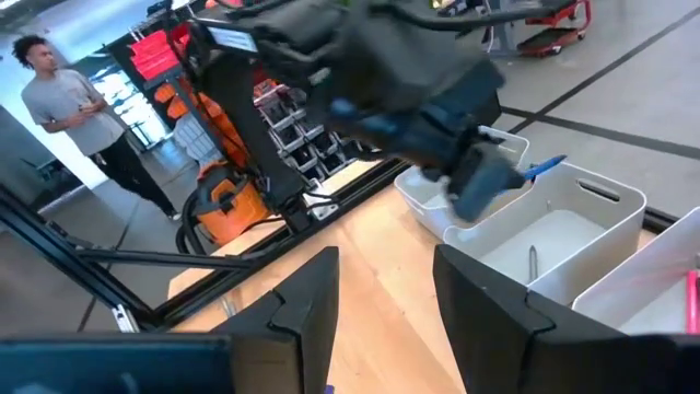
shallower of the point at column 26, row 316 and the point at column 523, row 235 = point at column 523, row 235
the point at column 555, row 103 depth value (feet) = 7
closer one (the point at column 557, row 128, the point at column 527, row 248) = point at column 527, row 248
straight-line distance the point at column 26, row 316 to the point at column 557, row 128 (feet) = 15
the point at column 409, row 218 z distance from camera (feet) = 2
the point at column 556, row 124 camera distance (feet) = 7
